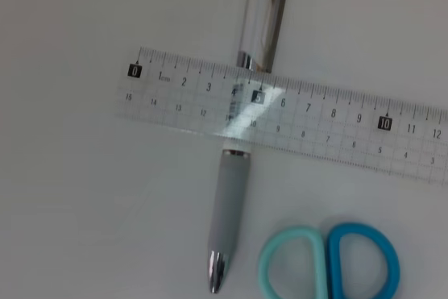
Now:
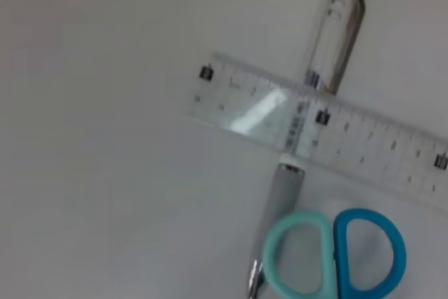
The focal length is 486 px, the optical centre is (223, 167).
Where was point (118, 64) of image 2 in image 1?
[47, 74]
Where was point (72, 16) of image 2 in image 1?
out of view
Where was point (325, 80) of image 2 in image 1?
[257, 59]
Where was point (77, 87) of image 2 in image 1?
[9, 105]
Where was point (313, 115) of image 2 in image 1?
[249, 96]
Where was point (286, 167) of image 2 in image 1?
[230, 152]
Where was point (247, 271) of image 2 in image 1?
[206, 261]
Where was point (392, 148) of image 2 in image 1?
[332, 117]
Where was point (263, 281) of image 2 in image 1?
[224, 269]
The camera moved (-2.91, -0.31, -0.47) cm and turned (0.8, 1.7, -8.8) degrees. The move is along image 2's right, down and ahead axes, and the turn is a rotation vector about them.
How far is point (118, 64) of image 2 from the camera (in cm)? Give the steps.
Same point in image 1: (47, 74)
Lens distortion: small
Corrected for the turn = (47, 74) rotated by (-0.8, -1.7, 8.8) degrees = (47, 53)
Parallax in x = 47 − 118 = -71 px
Pixels from centre = 47 − 223 = -176 px
Depth = (focal length × move right − pixels from centre × move ahead) ÷ parallax = (486 × (-2.91) − (-176) × (-0.47)) ÷ (-71) = (-1414.26 − 82.72) ÷ (-71) = -1496.98 ÷ (-71) = 21.1 cm
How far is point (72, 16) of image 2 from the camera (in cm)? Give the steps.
Same point in image 1: out of view, so can't triangulate
Depth by eye ≈ 21.6 cm
